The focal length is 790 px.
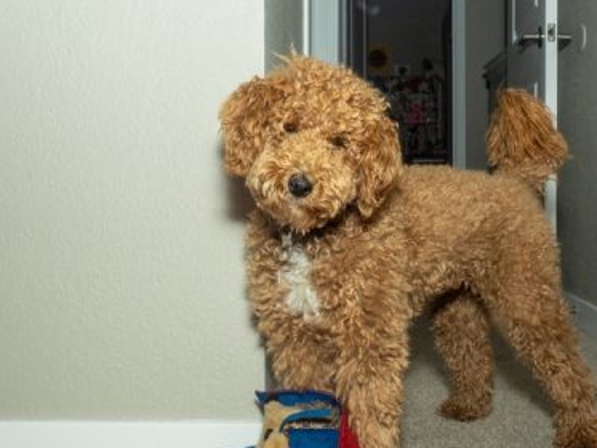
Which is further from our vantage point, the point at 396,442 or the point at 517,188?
the point at 517,188

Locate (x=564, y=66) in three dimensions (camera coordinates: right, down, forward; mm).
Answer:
(1155, -686, 3467)

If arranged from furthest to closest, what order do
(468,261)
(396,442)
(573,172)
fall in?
(573,172), (468,261), (396,442)

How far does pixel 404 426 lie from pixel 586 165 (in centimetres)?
163

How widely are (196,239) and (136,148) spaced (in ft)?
0.74

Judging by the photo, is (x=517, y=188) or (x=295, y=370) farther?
(x=517, y=188)

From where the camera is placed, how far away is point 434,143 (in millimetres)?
8384

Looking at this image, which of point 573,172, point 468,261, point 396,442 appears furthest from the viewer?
point 573,172

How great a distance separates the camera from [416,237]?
1.59 meters

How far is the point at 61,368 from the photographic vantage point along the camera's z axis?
5.44 feet

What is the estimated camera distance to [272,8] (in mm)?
1748

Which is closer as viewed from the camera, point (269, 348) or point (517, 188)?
point (269, 348)

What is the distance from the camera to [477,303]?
2.10 metres

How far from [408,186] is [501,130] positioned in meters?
0.49

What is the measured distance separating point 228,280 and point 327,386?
1.01 feet

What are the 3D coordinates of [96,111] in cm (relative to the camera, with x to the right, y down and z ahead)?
(-42, -23, 162)

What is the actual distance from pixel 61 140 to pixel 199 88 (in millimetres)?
307

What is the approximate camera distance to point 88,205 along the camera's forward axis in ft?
5.37

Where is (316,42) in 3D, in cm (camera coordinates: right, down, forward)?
(8, -78, 340)

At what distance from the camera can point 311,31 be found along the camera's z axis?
10.6 ft

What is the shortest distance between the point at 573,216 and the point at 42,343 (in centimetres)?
246

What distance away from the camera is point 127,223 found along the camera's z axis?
1640 mm

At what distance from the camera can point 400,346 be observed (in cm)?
146
